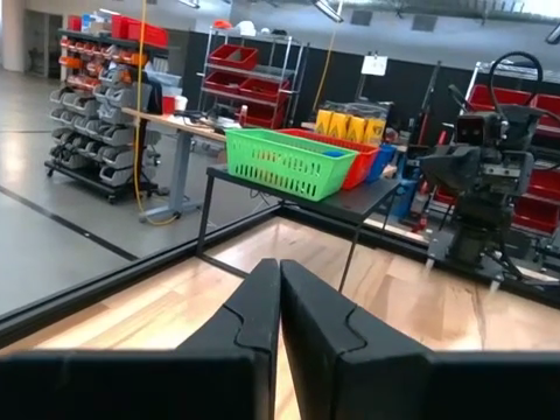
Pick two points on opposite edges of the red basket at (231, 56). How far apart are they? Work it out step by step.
True size ≈ 62.3 cm
Edges: (211, 52), (257, 60)
Apparent size = √((257 − 211)² + (60 − 52)²) = 47 px
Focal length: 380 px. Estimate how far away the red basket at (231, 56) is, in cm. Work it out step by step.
Depth = focal length × true size ÷ apparent size = 380 × 62.3 ÷ 47 = 503.7 cm
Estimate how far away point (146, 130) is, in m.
2.925
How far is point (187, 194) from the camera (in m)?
3.314
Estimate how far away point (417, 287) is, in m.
0.600
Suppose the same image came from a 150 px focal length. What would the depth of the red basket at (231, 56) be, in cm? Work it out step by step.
Depth = focal length × true size ÷ apparent size = 150 × 62.3 ÷ 47 = 198.8 cm
